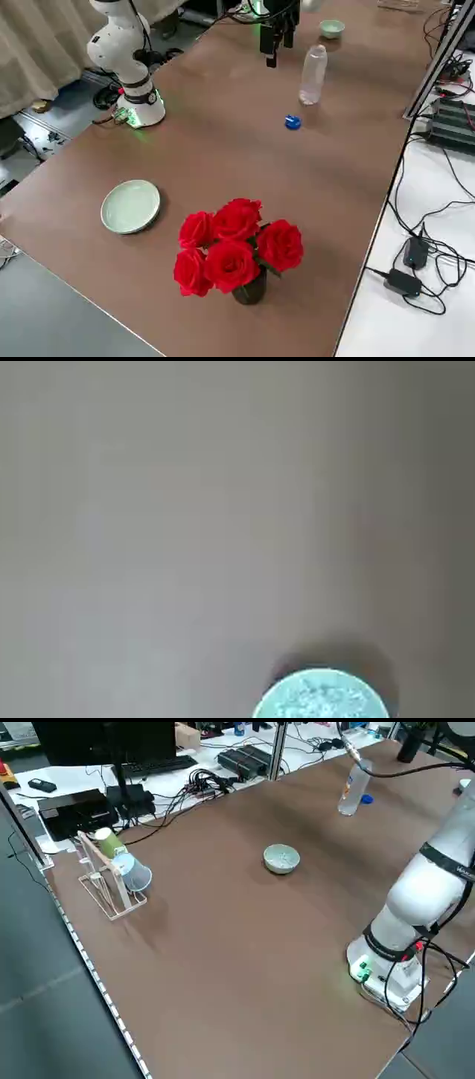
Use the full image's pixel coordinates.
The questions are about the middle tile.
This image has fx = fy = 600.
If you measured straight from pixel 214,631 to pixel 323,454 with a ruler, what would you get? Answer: 20.6 centimetres
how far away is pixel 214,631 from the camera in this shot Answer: 60.7 centimetres
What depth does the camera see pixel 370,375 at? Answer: 60.5 centimetres
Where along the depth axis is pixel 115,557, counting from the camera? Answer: 61.5 centimetres
